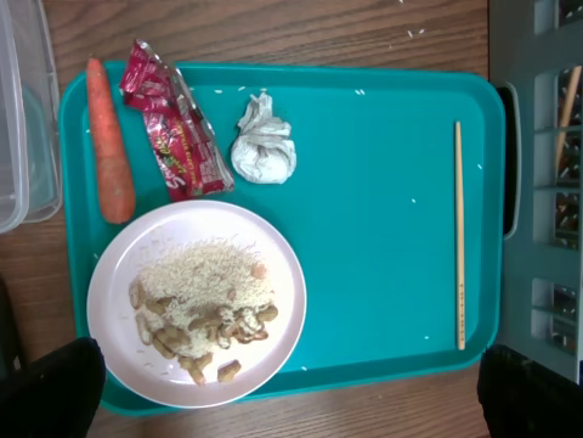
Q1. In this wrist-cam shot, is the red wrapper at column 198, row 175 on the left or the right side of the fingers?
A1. Left

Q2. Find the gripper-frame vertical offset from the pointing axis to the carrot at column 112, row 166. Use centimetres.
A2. 2.6 centimetres down

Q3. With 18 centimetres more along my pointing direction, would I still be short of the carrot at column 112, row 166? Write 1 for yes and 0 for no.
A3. 1

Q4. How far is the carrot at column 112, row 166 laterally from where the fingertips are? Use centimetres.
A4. 14.1 centimetres to the left

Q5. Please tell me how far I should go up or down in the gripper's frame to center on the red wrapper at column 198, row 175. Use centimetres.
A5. 4.2 centimetres down

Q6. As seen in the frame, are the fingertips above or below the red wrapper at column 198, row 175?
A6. Below

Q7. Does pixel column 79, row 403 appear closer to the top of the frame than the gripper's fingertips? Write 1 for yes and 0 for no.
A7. 0

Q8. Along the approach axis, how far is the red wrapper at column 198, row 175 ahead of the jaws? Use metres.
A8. 0.246 metres

